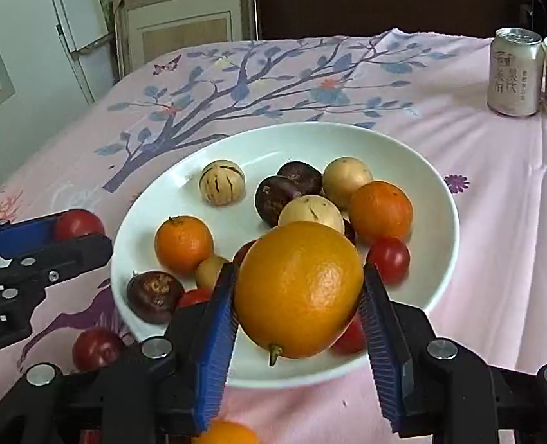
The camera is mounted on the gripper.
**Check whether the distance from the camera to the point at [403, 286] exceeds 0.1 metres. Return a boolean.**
true

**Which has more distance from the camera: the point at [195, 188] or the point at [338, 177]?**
point at [195, 188]

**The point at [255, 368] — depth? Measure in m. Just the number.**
0.227

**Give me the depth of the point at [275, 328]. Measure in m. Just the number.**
0.100

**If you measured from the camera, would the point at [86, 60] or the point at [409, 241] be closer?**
point at [409, 241]

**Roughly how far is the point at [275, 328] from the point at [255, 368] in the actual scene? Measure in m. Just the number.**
0.141

